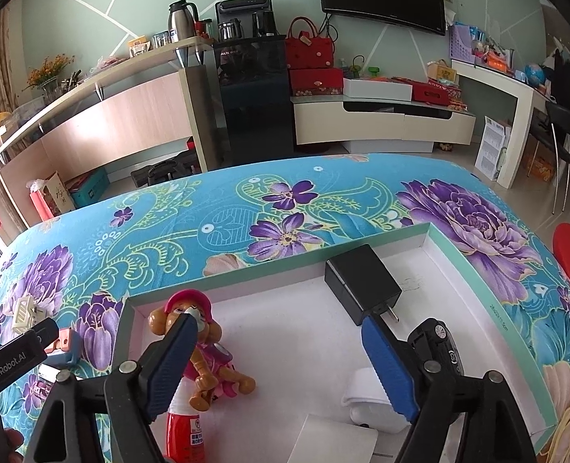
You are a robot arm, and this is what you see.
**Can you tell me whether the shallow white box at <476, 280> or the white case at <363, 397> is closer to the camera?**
The white case

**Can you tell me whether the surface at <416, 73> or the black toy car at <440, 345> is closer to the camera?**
The black toy car at <440, 345>

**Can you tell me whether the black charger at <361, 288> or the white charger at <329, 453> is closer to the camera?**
The white charger

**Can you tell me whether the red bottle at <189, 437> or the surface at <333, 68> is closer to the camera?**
The red bottle at <189, 437>

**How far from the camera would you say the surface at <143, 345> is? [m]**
About 0.168m

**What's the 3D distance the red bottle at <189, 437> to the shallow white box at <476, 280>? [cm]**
About 23.8cm

